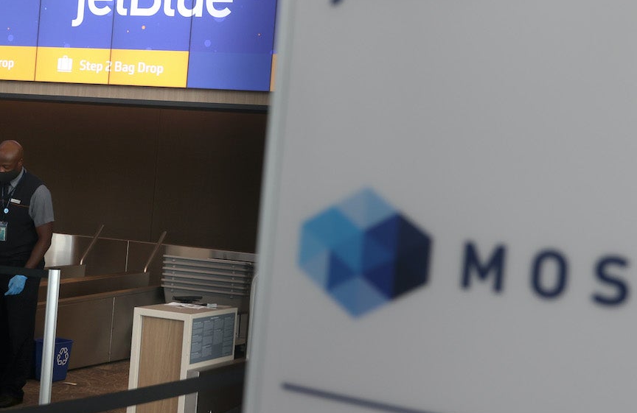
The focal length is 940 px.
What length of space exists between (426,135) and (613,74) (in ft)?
0.67

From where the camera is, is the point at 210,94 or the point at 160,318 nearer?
the point at 160,318

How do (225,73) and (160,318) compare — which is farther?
(225,73)

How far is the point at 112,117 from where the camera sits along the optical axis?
11.6 m

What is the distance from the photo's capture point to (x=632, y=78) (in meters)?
0.99

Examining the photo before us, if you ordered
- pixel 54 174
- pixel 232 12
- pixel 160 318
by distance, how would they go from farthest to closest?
pixel 54 174
pixel 232 12
pixel 160 318

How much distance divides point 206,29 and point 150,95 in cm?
66

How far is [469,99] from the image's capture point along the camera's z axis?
41.1 inches

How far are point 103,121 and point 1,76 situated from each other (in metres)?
4.38

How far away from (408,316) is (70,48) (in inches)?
256

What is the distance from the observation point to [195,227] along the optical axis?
1119cm

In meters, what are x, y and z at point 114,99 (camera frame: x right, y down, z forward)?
(-1.55, -0.81, 7.07)

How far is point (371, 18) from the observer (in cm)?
109

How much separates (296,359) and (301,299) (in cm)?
7

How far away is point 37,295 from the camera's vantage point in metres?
5.96

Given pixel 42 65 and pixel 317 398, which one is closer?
pixel 317 398

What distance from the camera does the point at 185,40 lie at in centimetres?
685

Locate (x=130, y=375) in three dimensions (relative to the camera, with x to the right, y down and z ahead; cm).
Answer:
(-98, 88, 483)

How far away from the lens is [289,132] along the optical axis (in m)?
1.12

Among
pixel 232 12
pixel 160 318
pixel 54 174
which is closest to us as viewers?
pixel 160 318

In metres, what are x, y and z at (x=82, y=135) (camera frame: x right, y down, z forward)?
(-2.95, -0.90, 11.64)

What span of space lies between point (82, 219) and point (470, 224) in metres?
10.9

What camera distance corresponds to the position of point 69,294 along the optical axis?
8012mm
